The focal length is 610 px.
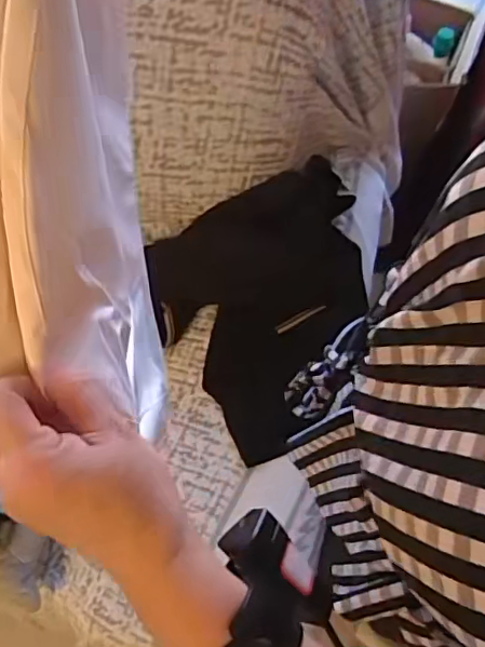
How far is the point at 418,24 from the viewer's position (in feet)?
5.055

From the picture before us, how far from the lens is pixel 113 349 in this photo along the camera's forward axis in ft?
1.112

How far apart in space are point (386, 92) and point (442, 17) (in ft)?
2.294

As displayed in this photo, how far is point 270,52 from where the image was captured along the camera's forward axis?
0.798 m

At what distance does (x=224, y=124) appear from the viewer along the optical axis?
823 millimetres

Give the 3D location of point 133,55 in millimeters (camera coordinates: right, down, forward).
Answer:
(-131, -310, 769)

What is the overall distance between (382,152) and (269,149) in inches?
11.40

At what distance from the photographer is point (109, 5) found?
16.17 inches

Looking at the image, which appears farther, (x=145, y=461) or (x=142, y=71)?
(x=142, y=71)

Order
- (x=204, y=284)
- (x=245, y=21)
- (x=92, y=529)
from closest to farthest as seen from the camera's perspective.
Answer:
(x=92, y=529), (x=245, y=21), (x=204, y=284)

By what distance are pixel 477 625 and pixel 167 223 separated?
74.2cm

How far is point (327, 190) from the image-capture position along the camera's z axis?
913mm

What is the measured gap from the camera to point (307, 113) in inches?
35.17

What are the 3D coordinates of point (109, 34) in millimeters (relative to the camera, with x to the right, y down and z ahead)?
(-86, -182, 418)

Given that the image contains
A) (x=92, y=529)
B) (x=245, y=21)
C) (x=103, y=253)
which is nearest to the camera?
(x=92, y=529)

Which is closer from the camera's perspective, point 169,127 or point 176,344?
point 169,127

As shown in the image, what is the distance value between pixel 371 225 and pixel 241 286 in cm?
26.3

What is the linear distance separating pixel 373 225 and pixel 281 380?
0.319 metres

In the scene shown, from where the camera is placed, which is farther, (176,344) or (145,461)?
(176,344)

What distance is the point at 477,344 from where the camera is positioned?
0.288 meters

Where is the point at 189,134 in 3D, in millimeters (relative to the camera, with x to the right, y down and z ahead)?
(-69, -234, 816)

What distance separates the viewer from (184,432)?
2.802 feet

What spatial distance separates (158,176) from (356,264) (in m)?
0.317
